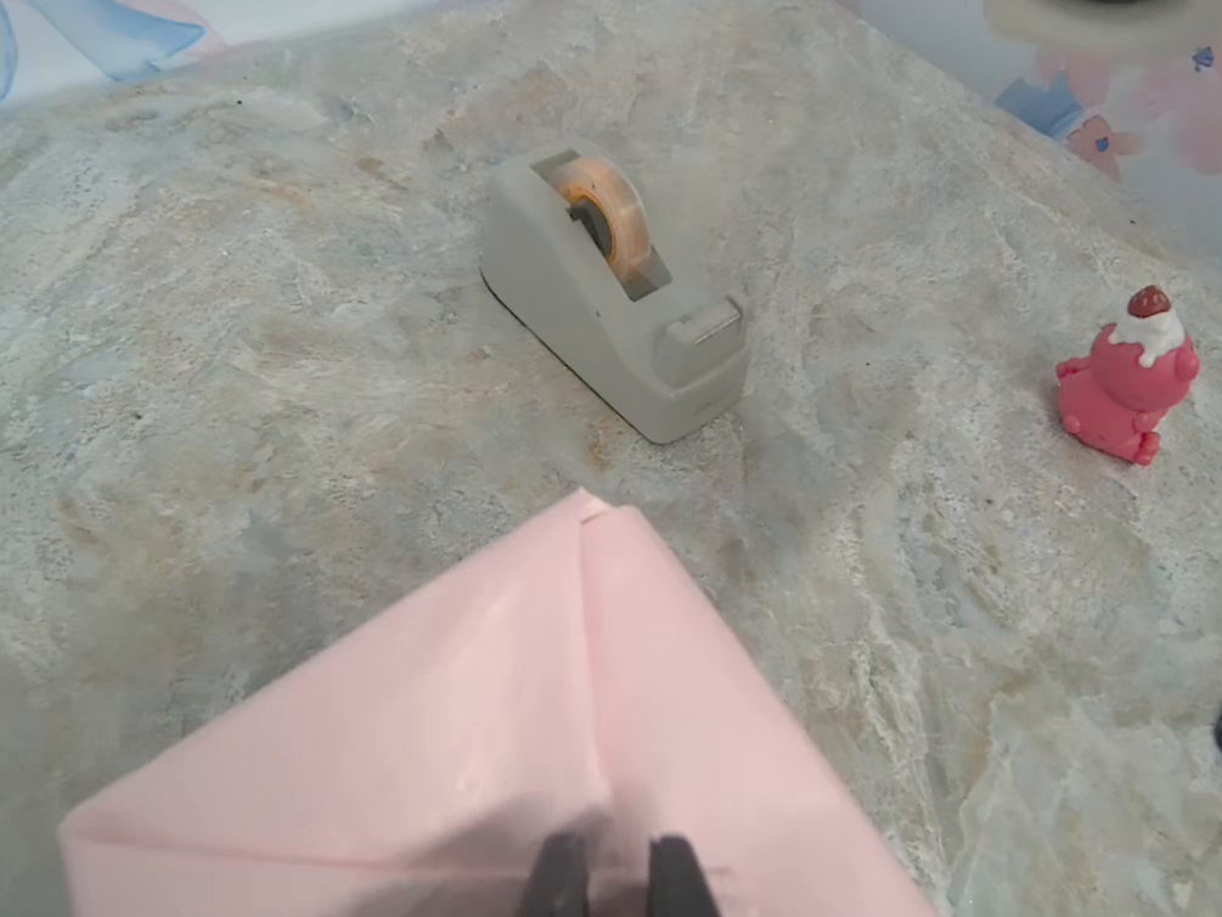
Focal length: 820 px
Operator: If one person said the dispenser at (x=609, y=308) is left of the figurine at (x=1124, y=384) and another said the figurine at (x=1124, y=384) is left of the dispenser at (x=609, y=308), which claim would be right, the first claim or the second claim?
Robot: The first claim.
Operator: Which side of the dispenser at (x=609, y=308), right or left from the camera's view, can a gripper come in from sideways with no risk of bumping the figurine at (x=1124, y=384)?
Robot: Left.
